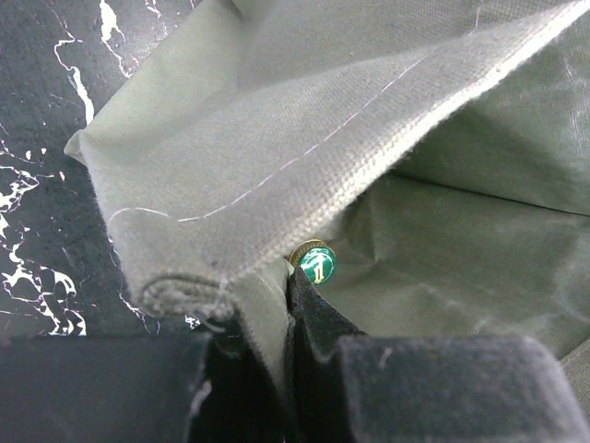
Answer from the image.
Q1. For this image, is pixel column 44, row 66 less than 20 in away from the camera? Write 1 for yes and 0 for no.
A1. 1

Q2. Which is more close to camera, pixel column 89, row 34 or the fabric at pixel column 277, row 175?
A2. The fabric at pixel column 277, row 175 is nearer.

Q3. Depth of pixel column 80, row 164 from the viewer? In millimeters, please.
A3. It's 312 mm away.

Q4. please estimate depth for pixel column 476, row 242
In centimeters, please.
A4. The camera is 26.3 cm from pixel column 476, row 242.

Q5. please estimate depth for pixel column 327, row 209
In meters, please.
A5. Roughly 0.066 m.

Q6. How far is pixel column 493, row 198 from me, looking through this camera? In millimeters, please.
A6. Estimated at 266 mm.

